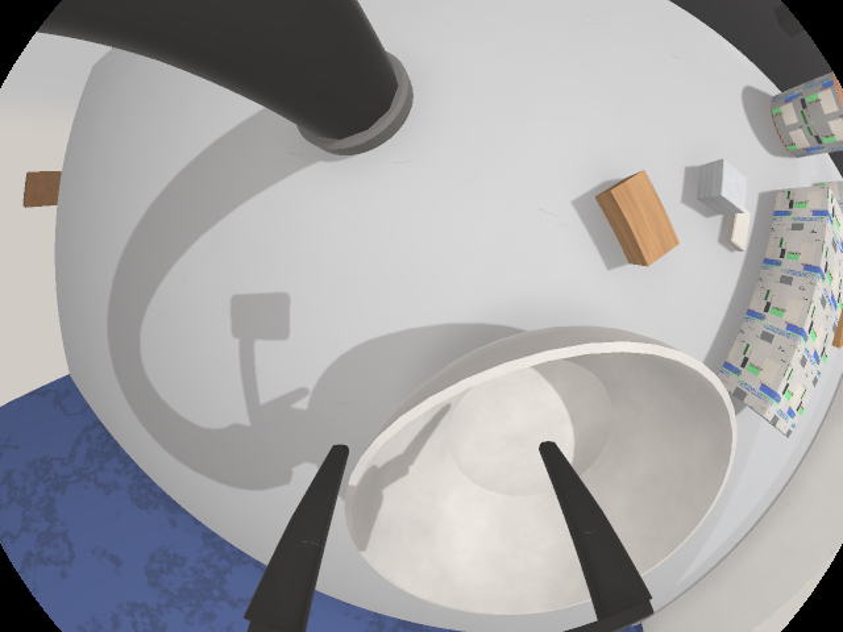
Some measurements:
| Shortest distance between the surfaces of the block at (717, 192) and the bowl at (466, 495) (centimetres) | 13.4 |
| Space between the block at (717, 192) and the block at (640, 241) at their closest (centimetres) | 5.8 |
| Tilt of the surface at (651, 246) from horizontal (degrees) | 0 |
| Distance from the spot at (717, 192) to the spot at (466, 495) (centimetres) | 31.6 |
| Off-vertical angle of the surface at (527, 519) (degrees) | 35 |
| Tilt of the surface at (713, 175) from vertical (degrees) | 0 |
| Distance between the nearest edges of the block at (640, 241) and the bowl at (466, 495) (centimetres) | 5.5 |
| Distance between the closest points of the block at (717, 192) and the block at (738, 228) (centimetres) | 0.9 |
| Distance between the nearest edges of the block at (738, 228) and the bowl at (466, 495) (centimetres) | 13.9 |
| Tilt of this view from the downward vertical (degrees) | 16 |
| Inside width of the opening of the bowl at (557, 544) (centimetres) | 21.9 |
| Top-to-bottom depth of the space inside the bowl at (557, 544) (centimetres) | 10.3 |
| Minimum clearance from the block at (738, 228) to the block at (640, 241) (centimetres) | 7.7 |
